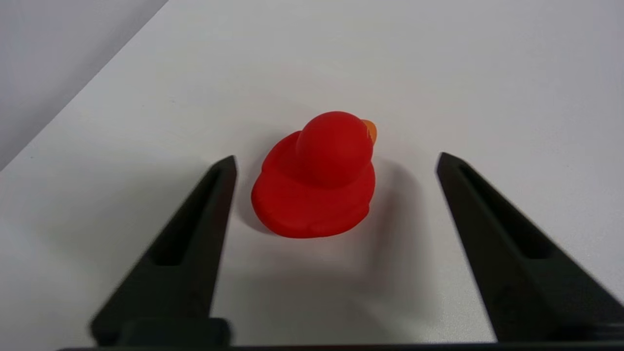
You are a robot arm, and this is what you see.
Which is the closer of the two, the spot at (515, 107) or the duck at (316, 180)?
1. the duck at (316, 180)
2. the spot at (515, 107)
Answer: 1. the duck at (316, 180)
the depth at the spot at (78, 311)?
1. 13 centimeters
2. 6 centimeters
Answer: 1. 13 centimeters
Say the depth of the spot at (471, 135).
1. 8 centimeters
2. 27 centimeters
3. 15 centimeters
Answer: 3. 15 centimeters
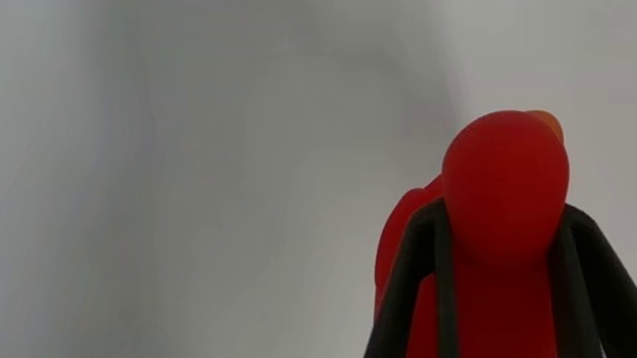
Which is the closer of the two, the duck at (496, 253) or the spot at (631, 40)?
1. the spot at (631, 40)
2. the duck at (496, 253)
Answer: 2. the duck at (496, 253)
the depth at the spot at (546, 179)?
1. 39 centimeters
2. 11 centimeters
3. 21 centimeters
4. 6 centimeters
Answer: 2. 11 centimeters
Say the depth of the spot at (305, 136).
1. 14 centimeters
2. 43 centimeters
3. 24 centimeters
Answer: 3. 24 centimeters
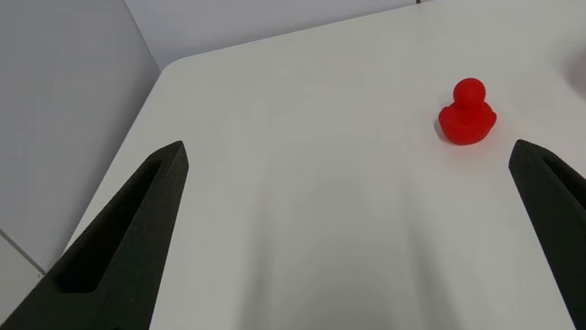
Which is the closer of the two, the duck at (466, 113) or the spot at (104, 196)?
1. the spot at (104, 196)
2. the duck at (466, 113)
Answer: 2. the duck at (466, 113)
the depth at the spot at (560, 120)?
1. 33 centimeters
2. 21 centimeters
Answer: 1. 33 centimeters
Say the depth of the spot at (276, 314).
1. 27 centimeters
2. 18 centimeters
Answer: 1. 27 centimeters
